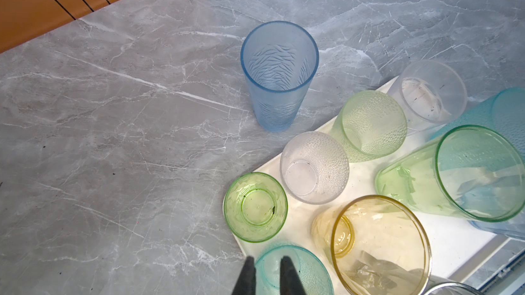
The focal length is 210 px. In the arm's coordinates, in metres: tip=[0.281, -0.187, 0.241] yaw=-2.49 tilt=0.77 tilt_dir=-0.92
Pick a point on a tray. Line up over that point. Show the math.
Tray: at (463, 245)
Where the gripper would land: (266, 240)
Offset right in the image ≈ 0.283 m
Offset up in the image ≈ -0.017 m
Image right, in the arm's axes = (cos(yaw), sin(yaw)) = (cos(-2.49), sin(-2.49)) = (-0.795, -0.606)
Image up, in the arm's axes = (-sin(yaw), cos(yaw)) = (0.606, -0.795)
Move = offset right × image right + offset up × image up = 0.283 × (-0.795, -0.606) + (-0.017) × (0.606, -0.795) = (-0.235, -0.158) m
Target = tip + move = (0.281, -0.187) + (-0.235, -0.158) = (0.046, -0.345) m
Distance to move = √((-0.235)² + (-0.158)²) = 0.283 m
Lined up already (within 0.02 m)? 0.283 ≥ 0.02, so no
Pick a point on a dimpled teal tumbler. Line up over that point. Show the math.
Dimpled teal tumbler: at (313, 273)
Where the gripper would land: (266, 240)
Offset right in the image ≈ 0.043 m
Offset up in the image ≈ -0.025 m
Image right, in the arm's axes = (cos(yaw), sin(yaw)) = (cos(-2.49), sin(-2.49)) = (-0.795, -0.606)
Image up, in the arm's axes = (-sin(yaw), cos(yaw)) = (0.606, -0.795)
Move = offset right × image right + offset up × image up = 0.043 × (-0.795, -0.606) + (-0.025) × (0.606, -0.795) = (-0.049, -0.006) m
Target = tip + move = (0.281, -0.187) + (-0.049, -0.006) = (0.232, -0.193) m
Distance to move = √((-0.049)² + (-0.006)²) = 0.049 m
Lined up already (within 0.02 m)? 0.049 ≥ 0.02, so no
